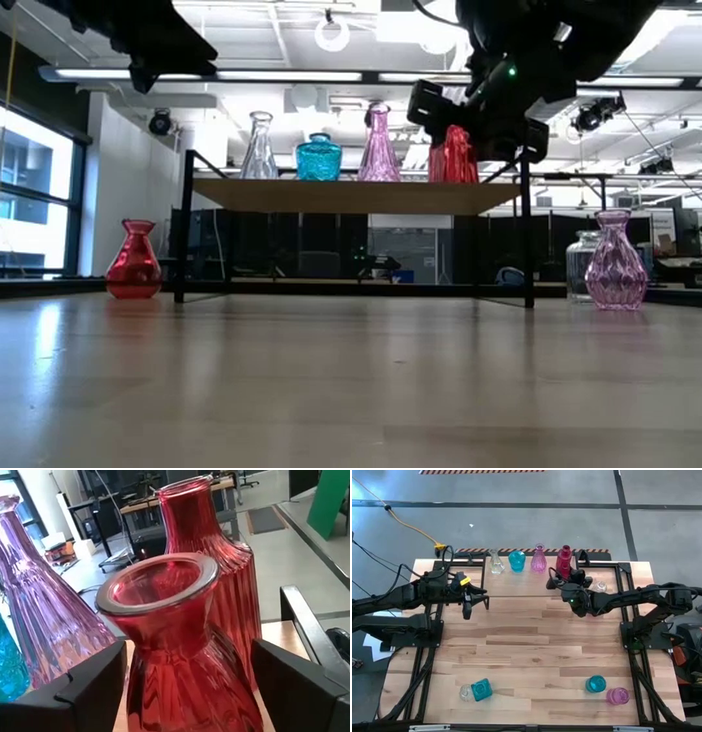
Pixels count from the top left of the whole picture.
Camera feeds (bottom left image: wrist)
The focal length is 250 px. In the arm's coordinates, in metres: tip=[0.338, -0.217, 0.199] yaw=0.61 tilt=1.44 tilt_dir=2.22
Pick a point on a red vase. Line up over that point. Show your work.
Red vase: pixel (180, 660)
Going straight down, the gripper lands at: (190, 650)
Gap right in the picture ≈ -0.001 m
Gap up in the picture ≈ -0.025 m
Picture right, in the arm's axes = (cos(yaw), sin(yaw)) = (cos(0.61), sin(0.61)) = (0.820, 0.573)
Picture up, in the arm's axes = (-sin(yaw), cos(yaw)) = (-0.573, 0.820)
Move = gap right × picture right + gap up × picture up = -0.001 × (0.820, 0.573) + (-0.025) × (-0.573, 0.820) = (0.014, -0.021) m
Goal = tip + move = (0.338, -0.217) + (0.014, -0.021) = (0.352, -0.238) m
Length of the move = √(0.014² + (-0.021)²) = 0.025 m
Already lined up (within 0.02 m)? 0.025 ≥ 0.02, so no
